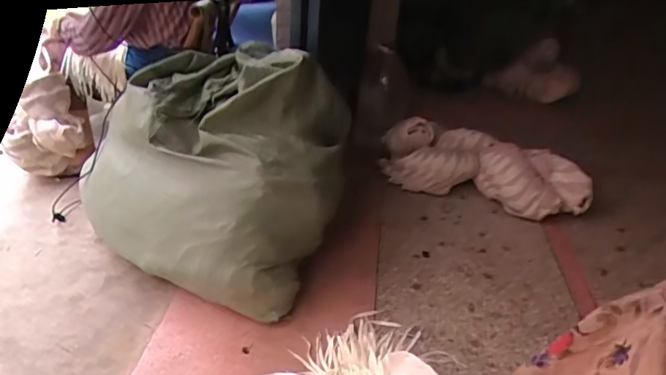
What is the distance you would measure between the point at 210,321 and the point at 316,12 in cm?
78.5

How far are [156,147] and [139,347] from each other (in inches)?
18.43

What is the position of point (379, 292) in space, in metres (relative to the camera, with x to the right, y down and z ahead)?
(0.127, 0.287, 1.324)

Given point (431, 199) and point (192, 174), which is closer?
point (192, 174)

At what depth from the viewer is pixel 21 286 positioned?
1290mm

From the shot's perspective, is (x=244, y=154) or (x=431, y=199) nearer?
(x=244, y=154)

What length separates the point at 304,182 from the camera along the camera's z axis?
1.192m

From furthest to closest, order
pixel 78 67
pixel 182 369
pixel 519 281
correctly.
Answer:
pixel 78 67, pixel 519 281, pixel 182 369

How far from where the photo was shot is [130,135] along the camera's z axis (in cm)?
118.7

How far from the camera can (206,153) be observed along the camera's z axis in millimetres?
1157

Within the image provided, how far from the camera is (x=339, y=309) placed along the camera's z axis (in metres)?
1.260

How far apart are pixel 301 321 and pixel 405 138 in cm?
95.8

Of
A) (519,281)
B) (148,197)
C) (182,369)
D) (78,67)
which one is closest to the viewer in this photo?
(182,369)

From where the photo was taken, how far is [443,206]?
5.896ft

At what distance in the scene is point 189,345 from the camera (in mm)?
1114

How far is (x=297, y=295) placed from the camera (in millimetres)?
1207

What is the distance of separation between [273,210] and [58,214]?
2.744 ft

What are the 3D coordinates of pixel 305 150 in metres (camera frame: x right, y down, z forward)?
(-0.067, -0.090, 1.175)

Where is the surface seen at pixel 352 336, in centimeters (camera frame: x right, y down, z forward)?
(4.6, 35.4, 115.1)

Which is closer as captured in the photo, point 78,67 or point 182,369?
point 182,369

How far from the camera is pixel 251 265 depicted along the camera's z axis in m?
1.132

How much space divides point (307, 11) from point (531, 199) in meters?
0.998

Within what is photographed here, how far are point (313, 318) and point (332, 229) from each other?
0.251 m
